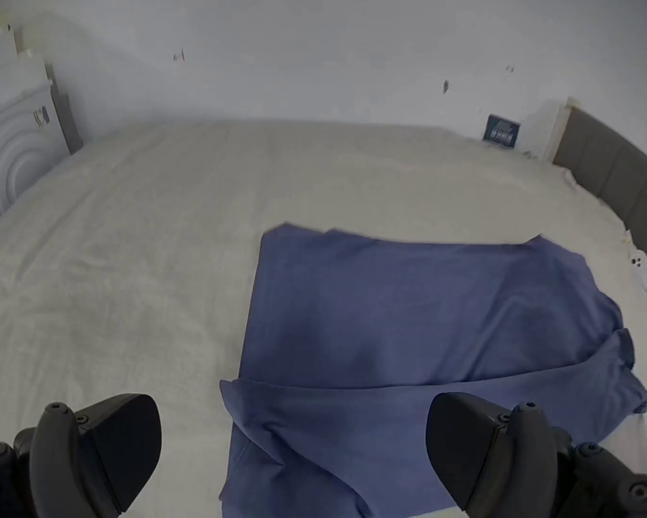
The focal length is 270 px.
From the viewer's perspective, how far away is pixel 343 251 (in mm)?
369

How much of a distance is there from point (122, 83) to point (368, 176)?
1051 mm

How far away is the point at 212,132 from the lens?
28.38 inches

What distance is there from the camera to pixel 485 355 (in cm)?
27.5

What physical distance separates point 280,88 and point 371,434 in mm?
1000

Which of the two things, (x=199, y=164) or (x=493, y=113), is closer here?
(x=199, y=164)

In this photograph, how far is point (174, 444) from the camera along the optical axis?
7.10 inches

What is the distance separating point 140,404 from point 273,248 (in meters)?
0.297

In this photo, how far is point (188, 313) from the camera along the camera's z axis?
0.915 ft

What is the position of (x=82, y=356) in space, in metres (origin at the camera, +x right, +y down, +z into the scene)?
(-0.277, 0.114, 0.214)

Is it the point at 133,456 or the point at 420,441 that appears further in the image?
the point at 420,441

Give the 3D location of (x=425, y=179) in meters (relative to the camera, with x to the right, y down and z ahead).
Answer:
(0.227, -0.175, 0.556)

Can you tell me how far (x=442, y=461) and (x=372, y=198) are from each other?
443 mm

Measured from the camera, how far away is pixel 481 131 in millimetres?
922

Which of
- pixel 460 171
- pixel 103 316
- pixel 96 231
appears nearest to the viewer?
pixel 103 316

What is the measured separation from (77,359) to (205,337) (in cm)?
17.0

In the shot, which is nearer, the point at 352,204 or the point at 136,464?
the point at 136,464

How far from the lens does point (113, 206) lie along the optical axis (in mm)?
412

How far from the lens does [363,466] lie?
0.625 ft

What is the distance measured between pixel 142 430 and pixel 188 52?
3.604 ft

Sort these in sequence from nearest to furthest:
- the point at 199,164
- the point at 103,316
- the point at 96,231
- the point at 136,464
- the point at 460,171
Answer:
the point at 136,464, the point at 103,316, the point at 96,231, the point at 199,164, the point at 460,171

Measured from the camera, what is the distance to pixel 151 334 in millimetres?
253

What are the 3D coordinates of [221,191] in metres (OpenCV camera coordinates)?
(-0.182, -0.123, 0.454)
